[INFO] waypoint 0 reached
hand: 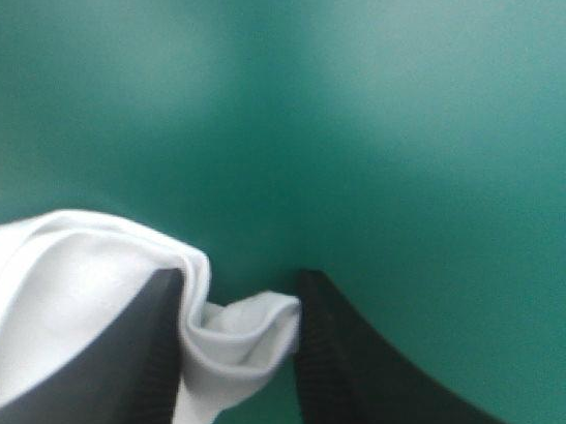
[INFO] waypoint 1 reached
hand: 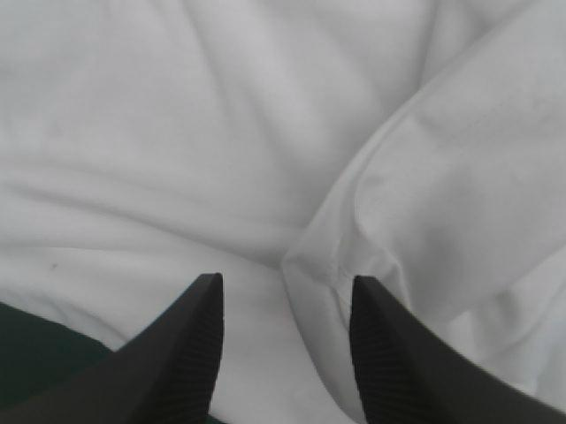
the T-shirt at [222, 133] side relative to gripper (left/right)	Left.
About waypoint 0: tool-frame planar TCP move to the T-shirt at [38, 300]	0.044 meters to the left, then 0.008 meters up.
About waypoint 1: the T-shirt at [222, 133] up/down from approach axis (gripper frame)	0.039 meters up.
